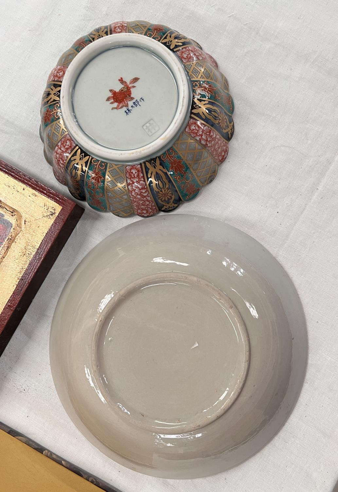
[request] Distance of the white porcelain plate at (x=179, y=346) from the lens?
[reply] approx. 544 millimetres
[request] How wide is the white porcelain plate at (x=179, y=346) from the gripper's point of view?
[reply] approx. 240 millimetres
